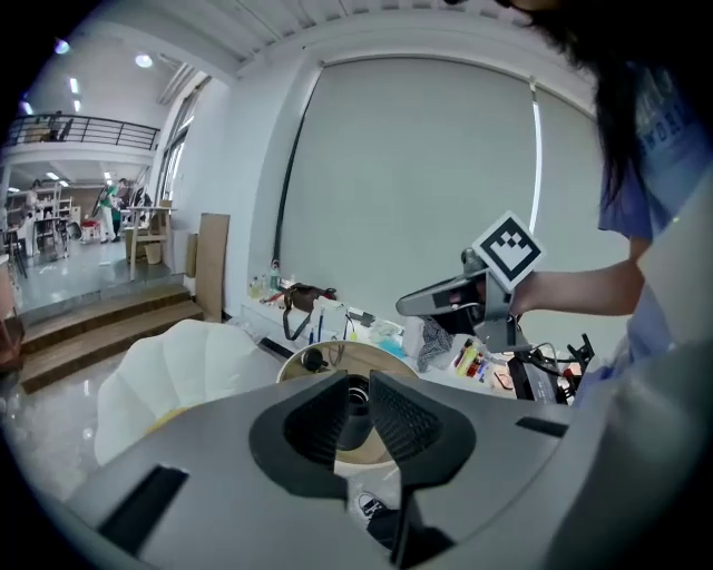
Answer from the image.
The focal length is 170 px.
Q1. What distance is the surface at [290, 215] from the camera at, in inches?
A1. It's roughly 48.0 in from the lens.

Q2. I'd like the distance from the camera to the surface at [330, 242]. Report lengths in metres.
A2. Roughly 1.141 m from the viewpoint.

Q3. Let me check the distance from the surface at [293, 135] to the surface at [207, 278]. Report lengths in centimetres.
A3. Just about 149.6 cm.

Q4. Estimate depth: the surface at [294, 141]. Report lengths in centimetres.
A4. Around 106.3 cm.

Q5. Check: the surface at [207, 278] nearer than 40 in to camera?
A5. No

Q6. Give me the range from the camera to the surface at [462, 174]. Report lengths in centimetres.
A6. Approximately 77.1 cm.

